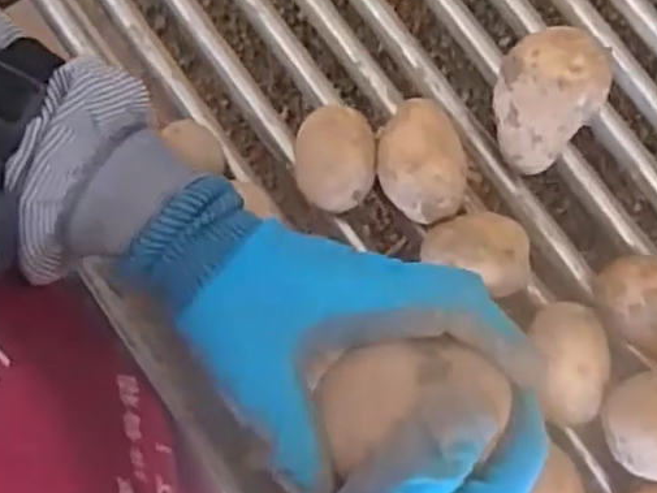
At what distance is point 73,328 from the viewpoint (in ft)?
1.422

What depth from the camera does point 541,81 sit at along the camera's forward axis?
0.495 m

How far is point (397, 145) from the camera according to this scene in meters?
0.508

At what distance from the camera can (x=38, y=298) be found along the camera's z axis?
41.7 centimetres

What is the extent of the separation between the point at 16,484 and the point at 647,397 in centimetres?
31.8

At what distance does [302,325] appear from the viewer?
346 millimetres

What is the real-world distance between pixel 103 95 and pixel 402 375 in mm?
162

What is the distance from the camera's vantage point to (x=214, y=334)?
354mm

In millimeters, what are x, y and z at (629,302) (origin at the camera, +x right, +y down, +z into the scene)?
(172, 32, 491)

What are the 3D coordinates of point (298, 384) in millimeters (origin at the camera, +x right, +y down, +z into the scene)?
(-10, 52, 346)

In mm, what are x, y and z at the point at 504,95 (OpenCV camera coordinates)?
(105, -90, 507)

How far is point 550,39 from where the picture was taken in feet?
1.629

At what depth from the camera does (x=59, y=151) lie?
34.7 centimetres

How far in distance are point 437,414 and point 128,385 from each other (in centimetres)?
16.1

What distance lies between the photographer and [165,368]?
0.525 metres
